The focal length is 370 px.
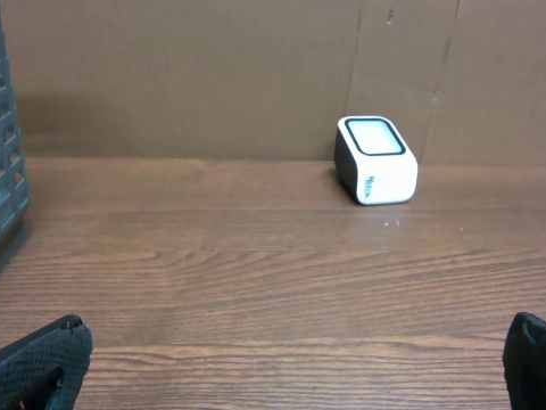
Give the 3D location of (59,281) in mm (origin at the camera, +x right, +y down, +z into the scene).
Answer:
(-201, 73, 352)

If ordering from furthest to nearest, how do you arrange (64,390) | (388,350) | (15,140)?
(15,140) → (388,350) → (64,390)

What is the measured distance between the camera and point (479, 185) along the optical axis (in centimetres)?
57.4

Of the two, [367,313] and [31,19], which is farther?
[31,19]

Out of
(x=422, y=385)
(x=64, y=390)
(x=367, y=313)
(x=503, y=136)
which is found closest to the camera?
(x=64, y=390)

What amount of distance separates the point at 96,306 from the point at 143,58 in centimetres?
37.6

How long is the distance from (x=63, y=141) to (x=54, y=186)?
11.9 centimetres

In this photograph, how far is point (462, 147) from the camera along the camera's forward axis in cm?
63.8

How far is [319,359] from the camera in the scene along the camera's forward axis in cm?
28.8

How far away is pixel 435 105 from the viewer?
59.7 cm

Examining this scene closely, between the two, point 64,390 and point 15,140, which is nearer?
point 64,390

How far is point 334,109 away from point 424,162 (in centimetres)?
19.3

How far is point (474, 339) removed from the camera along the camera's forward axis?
0.308 meters

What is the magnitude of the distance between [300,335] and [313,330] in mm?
12

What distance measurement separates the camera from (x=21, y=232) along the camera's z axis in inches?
15.68

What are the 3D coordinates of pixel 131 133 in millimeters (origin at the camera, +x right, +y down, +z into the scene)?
(-228, -115, 601)

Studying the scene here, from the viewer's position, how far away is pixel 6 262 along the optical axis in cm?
36.9

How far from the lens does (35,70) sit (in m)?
0.547

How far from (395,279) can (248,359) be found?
0.173m

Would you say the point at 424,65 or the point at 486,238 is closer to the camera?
the point at 486,238

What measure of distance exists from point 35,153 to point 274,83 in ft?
1.331

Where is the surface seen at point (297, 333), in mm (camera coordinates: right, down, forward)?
(21, 107, 309)

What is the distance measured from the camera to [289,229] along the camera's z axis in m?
0.444
